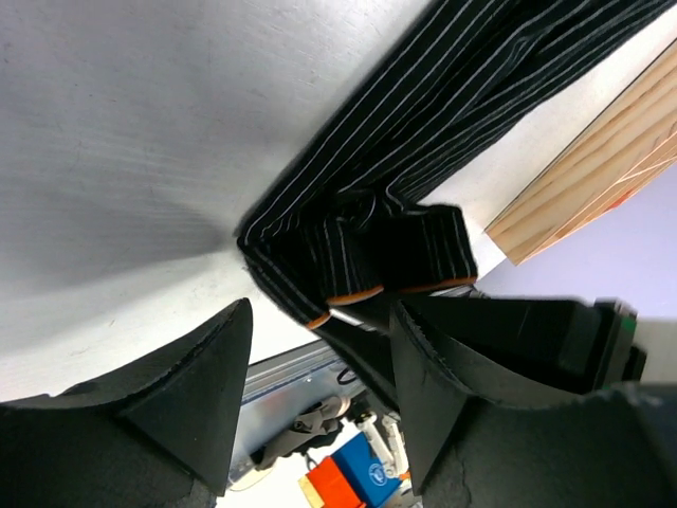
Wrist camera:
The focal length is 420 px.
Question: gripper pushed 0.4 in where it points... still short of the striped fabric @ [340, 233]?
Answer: yes

